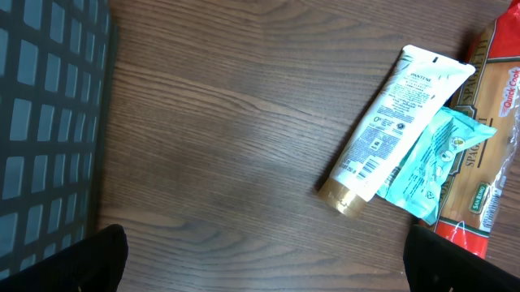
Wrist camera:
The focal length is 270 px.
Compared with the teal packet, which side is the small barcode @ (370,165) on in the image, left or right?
left
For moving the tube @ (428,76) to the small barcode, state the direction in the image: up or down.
down
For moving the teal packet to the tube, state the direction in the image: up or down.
up
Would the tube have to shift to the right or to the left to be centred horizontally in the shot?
left
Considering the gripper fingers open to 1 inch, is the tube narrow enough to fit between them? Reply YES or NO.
NO
